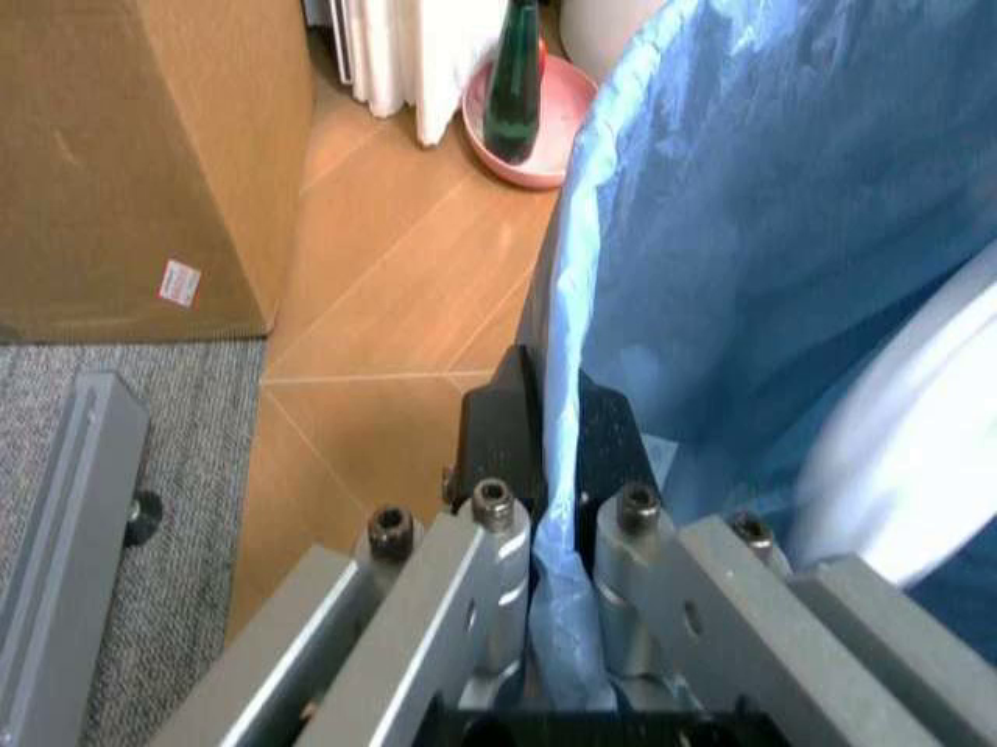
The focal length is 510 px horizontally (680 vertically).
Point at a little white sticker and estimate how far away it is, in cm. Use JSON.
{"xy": [178, 288], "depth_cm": 49.3}
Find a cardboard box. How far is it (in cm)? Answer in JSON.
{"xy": [158, 115], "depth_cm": 37.6}
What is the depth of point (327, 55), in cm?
75.9
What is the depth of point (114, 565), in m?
0.42
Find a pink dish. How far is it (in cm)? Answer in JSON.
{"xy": [566, 89], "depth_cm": 75.8}
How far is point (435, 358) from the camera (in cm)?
57.4
